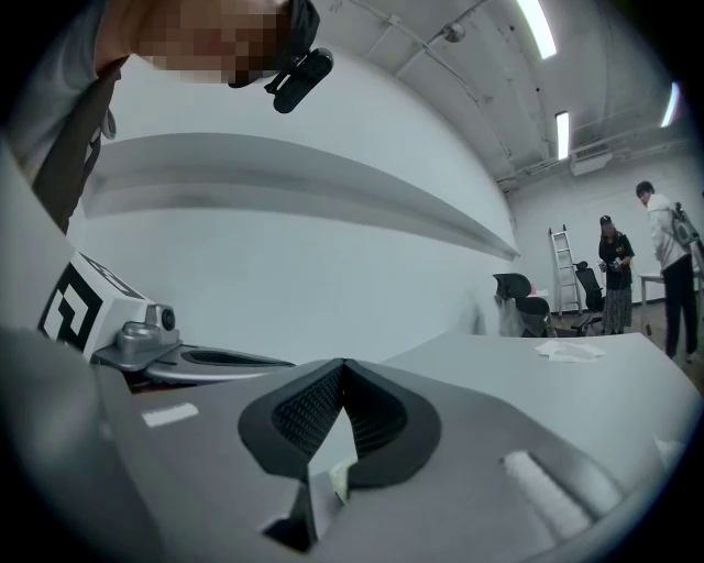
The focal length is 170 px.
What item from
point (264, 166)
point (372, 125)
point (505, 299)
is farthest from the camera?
point (505, 299)

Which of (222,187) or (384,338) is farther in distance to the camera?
(384,338)

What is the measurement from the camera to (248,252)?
1.470 feet

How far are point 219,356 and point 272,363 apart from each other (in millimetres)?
46

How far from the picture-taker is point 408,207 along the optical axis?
850 mm

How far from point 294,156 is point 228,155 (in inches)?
8.31

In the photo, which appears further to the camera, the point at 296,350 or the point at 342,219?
the point at 342,219

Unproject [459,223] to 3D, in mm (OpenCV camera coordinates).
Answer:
(811, -418, 1092)

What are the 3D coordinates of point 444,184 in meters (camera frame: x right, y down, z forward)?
(0.555, -0.566, 0.835)

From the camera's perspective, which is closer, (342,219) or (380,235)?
(342,219)

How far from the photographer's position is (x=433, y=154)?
860 mm

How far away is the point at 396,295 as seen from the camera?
2.353ft

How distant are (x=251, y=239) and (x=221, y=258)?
0.349 feet

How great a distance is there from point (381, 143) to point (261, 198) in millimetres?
538

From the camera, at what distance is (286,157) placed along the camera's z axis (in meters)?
0.444

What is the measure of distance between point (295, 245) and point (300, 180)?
266mm

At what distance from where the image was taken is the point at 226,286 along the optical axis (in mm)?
405

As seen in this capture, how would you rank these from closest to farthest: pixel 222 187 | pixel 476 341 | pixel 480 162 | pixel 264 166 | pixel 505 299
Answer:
pixel 222 187, pixel 264 166, pixel 476 341, pixel 505 299, pixel 480 162

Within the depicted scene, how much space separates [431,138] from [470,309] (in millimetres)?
1314

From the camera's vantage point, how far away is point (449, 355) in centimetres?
57.8

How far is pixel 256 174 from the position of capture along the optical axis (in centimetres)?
48.1

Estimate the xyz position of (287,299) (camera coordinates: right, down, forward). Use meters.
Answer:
(-0.197, 0.063, 0.490)

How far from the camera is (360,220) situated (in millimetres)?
677
